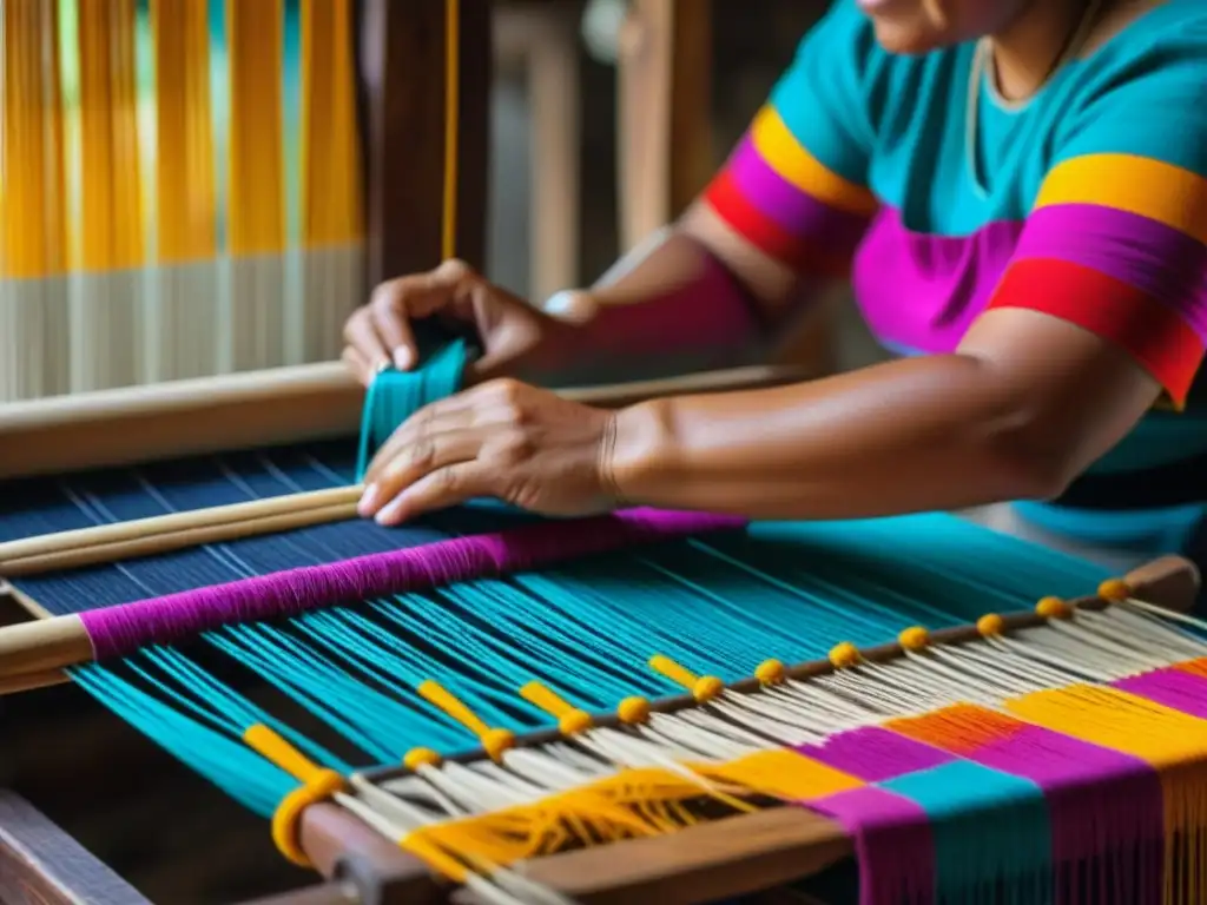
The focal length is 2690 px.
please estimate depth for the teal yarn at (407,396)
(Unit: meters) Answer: Approx. 1.815 m.
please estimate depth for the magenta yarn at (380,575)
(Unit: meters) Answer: Approx. 1.633 m.
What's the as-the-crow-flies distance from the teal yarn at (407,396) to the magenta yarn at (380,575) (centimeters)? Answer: Approx. 21.4 cm.
